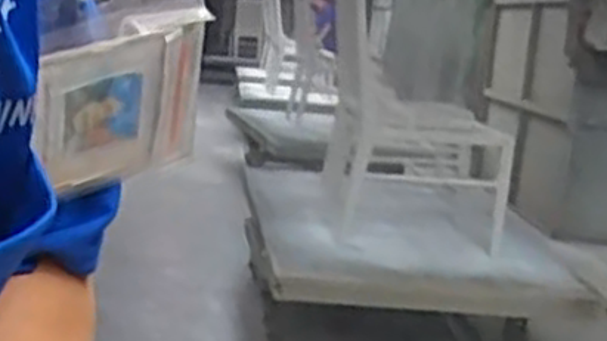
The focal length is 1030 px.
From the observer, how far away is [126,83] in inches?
15.40

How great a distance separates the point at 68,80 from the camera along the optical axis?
370 millimetres

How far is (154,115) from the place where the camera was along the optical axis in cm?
40.8

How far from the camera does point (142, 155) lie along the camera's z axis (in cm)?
41.8

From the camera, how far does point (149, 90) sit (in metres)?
0.400

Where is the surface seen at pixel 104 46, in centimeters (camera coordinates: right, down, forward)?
(-7.3, -4.5, 37.5)

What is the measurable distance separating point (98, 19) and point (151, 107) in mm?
45

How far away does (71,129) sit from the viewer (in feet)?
1.252

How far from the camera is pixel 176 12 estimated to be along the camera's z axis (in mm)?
396

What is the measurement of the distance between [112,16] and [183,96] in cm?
4.9

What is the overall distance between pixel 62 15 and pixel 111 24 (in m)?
0.023

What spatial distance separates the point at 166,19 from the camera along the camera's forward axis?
39.3 centimetres

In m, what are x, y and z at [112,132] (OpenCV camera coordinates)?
(-0.074, -0.015, 0.399)

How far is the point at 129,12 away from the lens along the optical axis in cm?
38.8

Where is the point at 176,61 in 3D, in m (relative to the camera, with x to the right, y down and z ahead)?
(-0.050, -0.043, 0.403)
